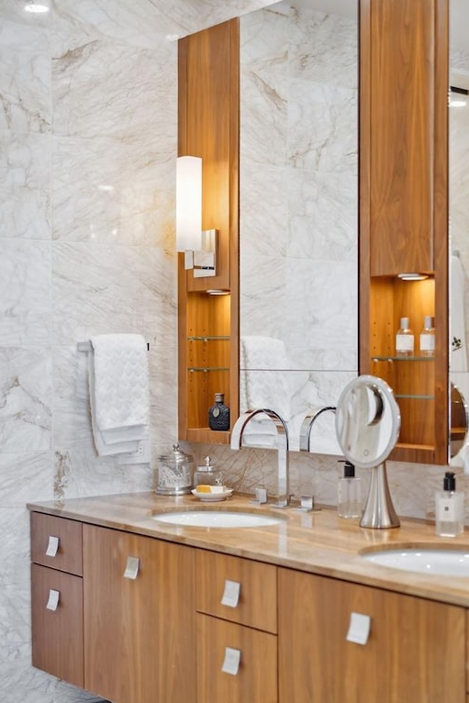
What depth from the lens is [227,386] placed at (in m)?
3.04

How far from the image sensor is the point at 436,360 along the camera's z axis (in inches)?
90.3

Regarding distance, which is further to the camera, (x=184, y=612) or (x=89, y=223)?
(x=89, y=223)

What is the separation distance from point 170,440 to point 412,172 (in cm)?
126

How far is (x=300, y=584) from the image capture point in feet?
6.55

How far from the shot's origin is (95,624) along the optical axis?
2.59 m

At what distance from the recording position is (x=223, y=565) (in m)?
2.20

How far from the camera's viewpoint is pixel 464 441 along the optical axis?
2224mm

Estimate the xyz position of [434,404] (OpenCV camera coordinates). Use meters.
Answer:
(0.48, 0.13, 2.30)

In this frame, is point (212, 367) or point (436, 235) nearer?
point (436, 235)

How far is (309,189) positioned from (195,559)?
3.55 ft

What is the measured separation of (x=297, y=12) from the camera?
107 inches

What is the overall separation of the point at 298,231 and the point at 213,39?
2.45ft

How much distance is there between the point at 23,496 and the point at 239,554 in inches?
35.9

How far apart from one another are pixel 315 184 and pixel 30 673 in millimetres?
1635

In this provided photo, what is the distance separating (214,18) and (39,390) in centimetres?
136

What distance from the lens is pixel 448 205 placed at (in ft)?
7.44

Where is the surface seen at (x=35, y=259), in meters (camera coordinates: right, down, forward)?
(-0.59, -0.27, 2.83)

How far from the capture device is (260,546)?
2.16 m

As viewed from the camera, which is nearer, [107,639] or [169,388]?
[107,639]

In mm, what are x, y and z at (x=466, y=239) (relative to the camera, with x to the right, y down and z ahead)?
(543, -263, 2216)
